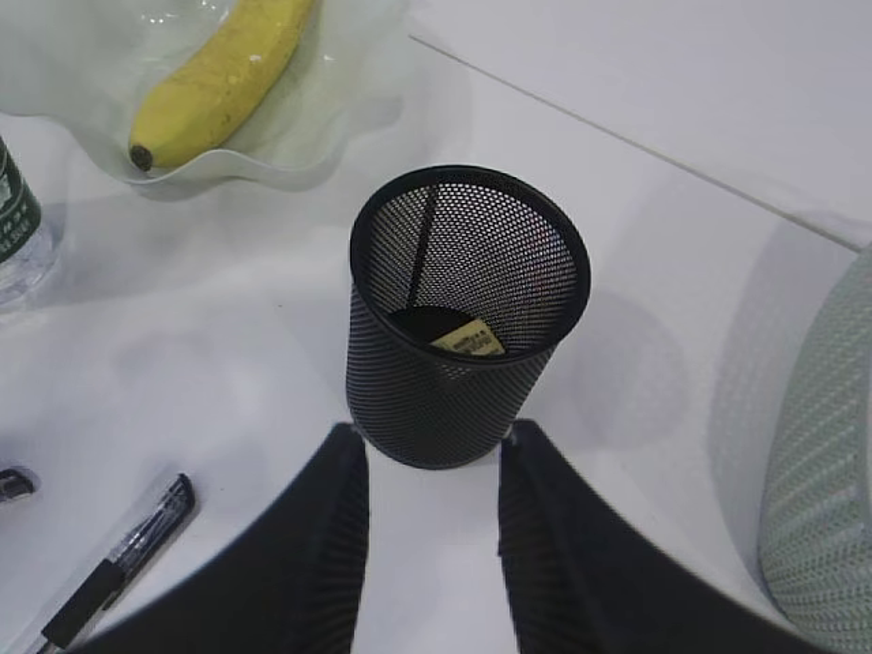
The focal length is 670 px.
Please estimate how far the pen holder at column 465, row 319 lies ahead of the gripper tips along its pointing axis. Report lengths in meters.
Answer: About 0.189 meters.
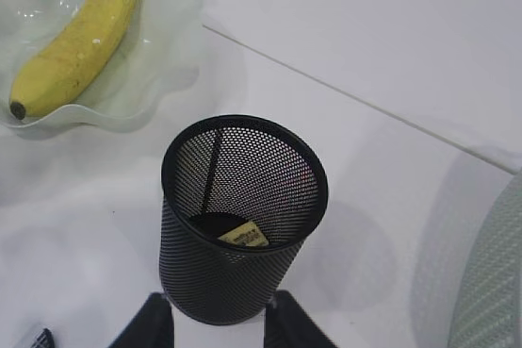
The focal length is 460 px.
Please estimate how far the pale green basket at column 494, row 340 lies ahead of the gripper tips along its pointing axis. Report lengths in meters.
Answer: About 0.080 meters.
